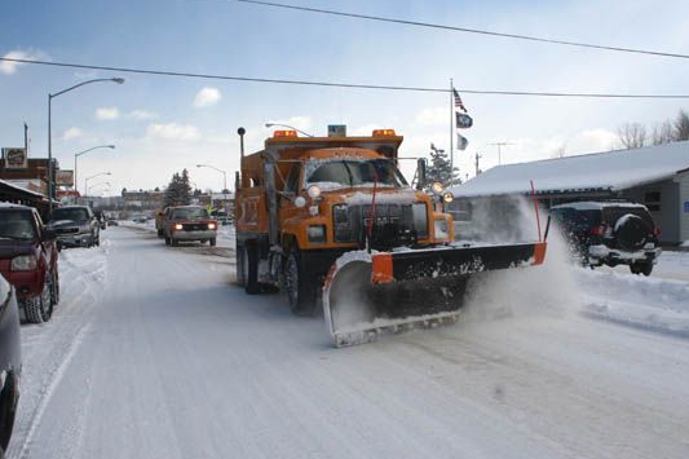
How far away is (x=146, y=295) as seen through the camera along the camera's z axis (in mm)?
11272

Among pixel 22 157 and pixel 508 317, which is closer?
pixel 508 317

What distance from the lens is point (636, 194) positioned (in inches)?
1128

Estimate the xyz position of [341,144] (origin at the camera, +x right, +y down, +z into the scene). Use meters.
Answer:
(-0.04, -1.39, 9.87)

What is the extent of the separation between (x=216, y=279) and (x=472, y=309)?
24.5ft

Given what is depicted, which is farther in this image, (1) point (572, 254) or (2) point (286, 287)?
(1) point (572, 254)

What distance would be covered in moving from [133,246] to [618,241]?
2194 cm

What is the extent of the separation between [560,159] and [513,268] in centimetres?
3298

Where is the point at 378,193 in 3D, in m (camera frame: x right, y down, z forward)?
(0.46, -0.50, 8.27)

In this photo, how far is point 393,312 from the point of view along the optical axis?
6994 millimetres

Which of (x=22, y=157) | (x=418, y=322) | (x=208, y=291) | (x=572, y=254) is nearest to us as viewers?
(x=418, y=322)

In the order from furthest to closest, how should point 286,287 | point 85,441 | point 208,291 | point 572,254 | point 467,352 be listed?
point 572,254 → point 208,291 → point 286,287 → point 467,352 → point 85,441

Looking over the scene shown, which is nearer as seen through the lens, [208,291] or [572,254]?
[208,291]

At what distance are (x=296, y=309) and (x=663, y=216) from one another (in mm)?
24148

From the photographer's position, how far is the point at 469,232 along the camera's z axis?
13602 mm

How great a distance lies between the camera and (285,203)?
9.10 m

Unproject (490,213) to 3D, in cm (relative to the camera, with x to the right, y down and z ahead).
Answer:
(365, -39, 1505)

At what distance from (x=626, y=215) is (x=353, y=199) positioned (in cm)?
839

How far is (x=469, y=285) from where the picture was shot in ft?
25.5

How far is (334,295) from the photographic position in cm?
641

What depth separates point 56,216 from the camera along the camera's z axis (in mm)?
26571

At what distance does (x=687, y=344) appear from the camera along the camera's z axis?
623 centimetres

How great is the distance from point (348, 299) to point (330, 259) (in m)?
1.33
